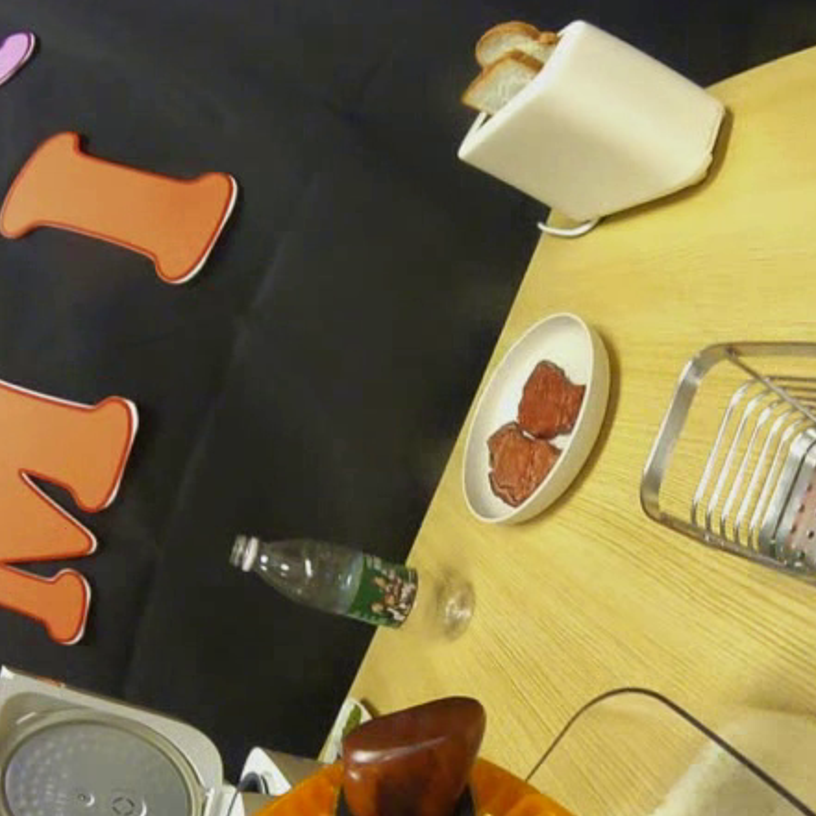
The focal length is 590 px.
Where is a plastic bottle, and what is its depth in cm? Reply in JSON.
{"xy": [322, 572], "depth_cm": 50.0}
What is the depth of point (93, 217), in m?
0.585
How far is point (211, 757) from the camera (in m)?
0.491
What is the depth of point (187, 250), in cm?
62.8
